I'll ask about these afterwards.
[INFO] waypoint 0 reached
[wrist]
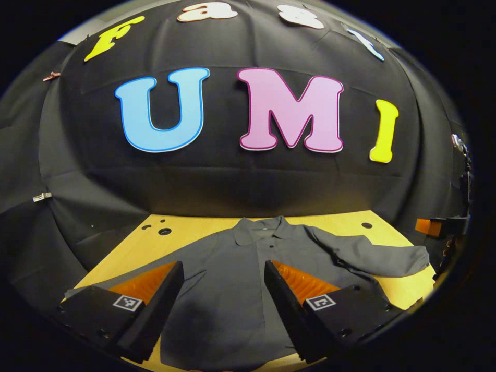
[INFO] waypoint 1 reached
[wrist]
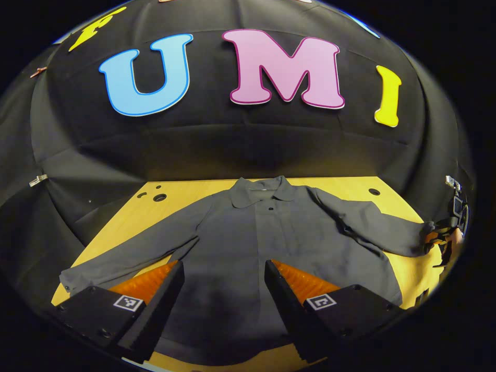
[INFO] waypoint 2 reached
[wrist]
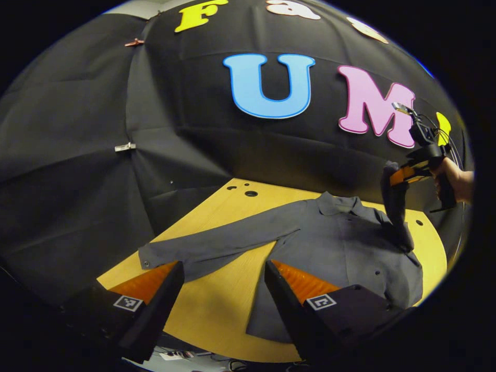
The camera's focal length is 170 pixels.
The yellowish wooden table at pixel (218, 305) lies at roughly 0.21 m from the camera.
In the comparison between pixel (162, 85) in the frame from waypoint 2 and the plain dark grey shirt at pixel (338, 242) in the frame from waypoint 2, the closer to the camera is the plain dark grey shirt at pixel (338, 242) in the frame from waypoint 2.
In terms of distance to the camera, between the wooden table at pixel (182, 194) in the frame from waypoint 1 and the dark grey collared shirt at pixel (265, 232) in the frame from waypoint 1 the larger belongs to the wooden table.
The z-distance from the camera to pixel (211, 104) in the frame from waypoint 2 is 0.59 m.
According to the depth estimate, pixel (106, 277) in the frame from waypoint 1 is 0.21 m from the camera.
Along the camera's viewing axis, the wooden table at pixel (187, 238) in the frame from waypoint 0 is 0.51 m out.
